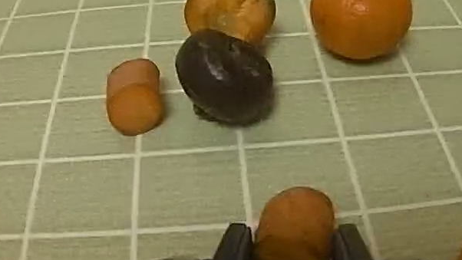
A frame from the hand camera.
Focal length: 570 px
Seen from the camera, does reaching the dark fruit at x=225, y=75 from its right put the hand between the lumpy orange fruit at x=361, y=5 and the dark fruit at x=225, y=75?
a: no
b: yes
b
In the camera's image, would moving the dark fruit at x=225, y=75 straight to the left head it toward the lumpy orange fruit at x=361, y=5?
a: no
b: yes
a
